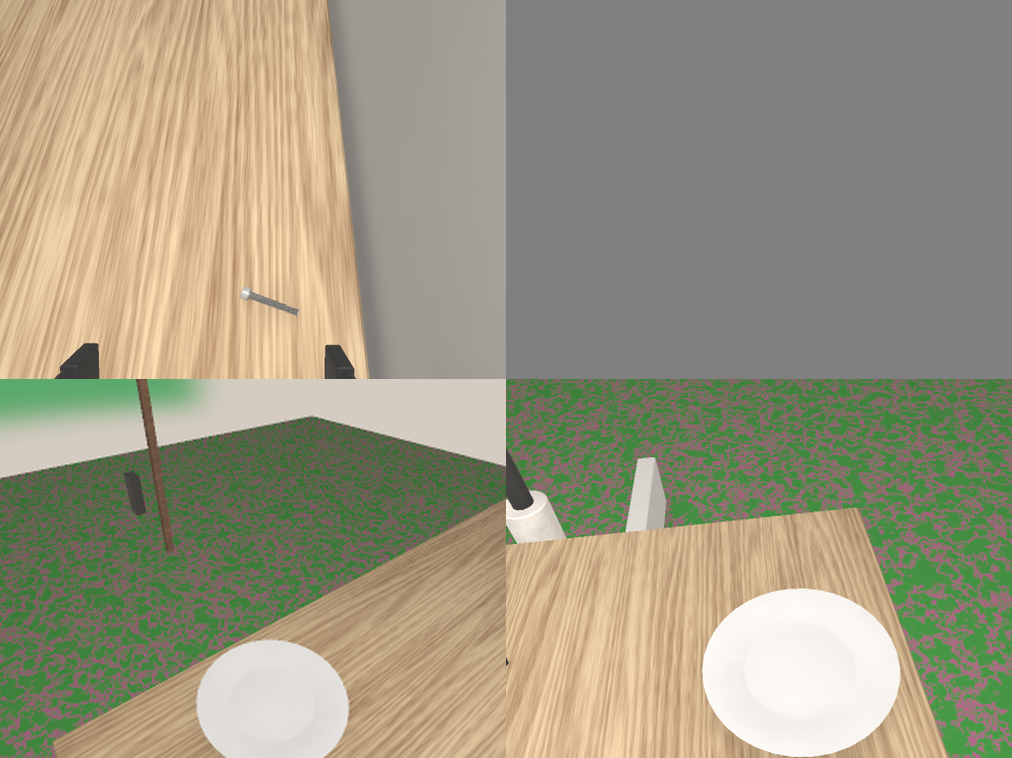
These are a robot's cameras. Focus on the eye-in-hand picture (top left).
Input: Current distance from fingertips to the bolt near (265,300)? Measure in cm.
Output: 9.7 cm in a straight line.
